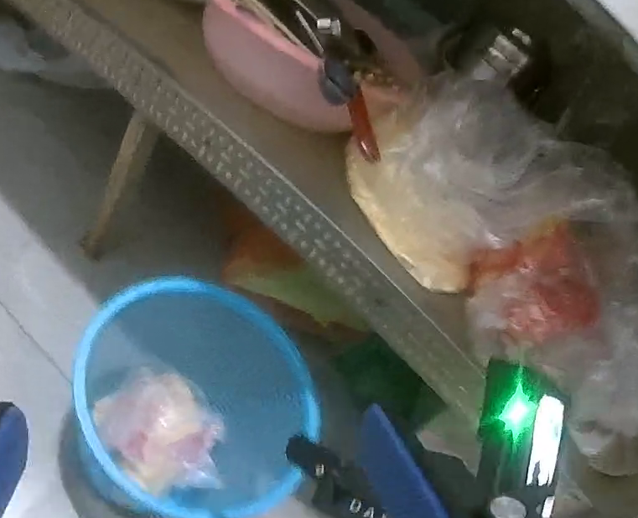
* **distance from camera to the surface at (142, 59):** 0.47 m
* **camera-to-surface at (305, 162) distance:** 0.50 m
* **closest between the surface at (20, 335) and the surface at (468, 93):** The surface at (468, 93)
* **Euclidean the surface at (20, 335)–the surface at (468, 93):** 0.60 m
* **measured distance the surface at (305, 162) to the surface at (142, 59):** 0.19 m
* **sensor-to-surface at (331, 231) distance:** 0.47 m
